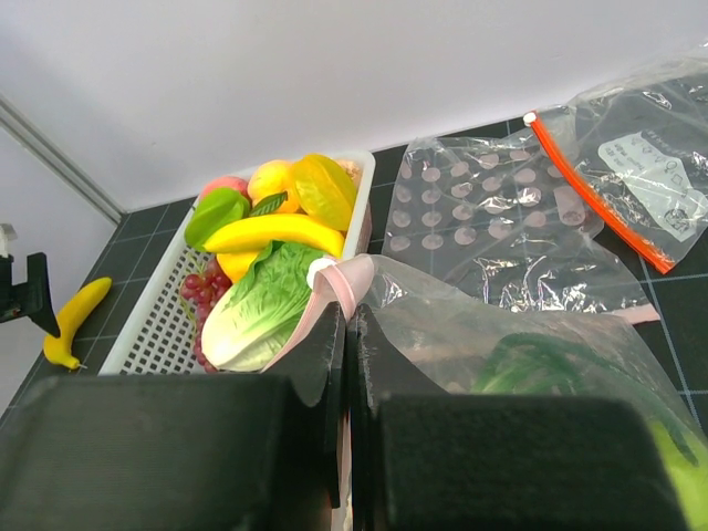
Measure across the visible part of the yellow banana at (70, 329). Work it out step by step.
Real size ≈ 13.5 cm
Edge pixels: (57, 364), (89, 283)
Size in pixels = √((89 - 57)² + (364 - 283)²) = 87 px
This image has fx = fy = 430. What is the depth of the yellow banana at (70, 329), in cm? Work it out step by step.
Distance from the camera = focal length · real size / size in pixels = 430 · 13.5 / 87 = 66.7 cm
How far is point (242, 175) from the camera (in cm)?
58.1
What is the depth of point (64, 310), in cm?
68.1
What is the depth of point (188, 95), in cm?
68.2
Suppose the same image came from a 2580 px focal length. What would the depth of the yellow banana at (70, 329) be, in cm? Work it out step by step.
Distance from the camera = focal length · real size / size in pixels = 2580 · 13.5 / 87 = 400.3 cm
